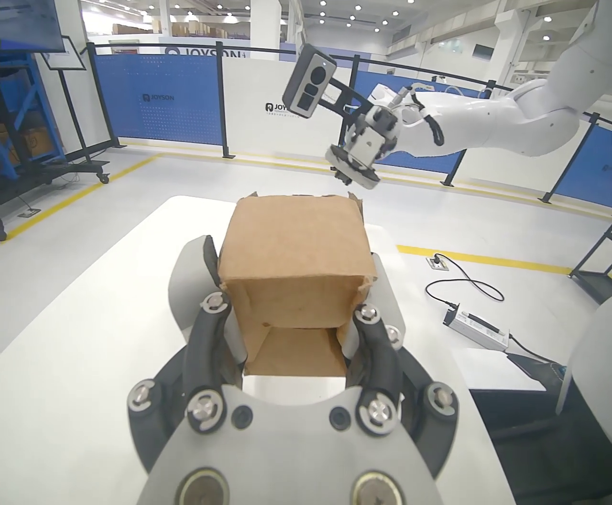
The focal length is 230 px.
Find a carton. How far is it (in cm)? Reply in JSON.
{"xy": [296, 263], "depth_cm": 9.5}
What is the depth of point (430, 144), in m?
0.312
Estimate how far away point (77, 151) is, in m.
2.381
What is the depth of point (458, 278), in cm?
145.4
